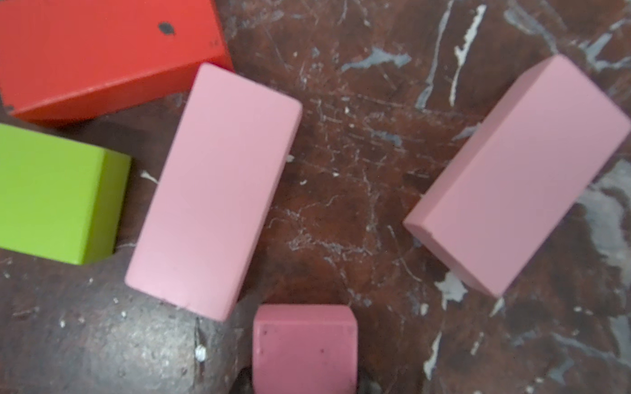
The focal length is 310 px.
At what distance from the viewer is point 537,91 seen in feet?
0.292

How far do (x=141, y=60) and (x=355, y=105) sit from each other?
63 millimetres

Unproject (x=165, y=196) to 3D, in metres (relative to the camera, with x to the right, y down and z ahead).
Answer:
(-0.040, 0.000, 0.081)

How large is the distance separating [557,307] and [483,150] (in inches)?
2.30

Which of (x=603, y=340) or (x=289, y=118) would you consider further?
(x=603, y=340)

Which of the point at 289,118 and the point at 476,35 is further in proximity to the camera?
the point at 476,35

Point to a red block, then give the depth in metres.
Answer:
(101, 34), 0.080 metres

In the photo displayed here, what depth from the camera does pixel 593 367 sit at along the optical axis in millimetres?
104

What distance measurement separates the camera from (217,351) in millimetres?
95

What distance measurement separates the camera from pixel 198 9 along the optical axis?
0.269 feet

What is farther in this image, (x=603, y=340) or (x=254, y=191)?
(x=603, y=340)

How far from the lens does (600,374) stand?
0.342ft

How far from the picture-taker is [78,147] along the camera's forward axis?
3.09 inches

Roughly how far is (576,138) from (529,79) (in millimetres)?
20

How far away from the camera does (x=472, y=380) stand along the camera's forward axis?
0.101m

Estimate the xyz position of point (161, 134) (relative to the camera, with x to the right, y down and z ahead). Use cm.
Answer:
(-4.9, -1.8, 9.5)

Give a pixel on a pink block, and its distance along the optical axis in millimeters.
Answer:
(305,357), 83 millimeters

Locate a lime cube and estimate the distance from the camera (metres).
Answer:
[47,192], 0.078 metres

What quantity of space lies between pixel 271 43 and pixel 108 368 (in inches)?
4.30

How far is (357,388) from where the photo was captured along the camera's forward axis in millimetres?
83
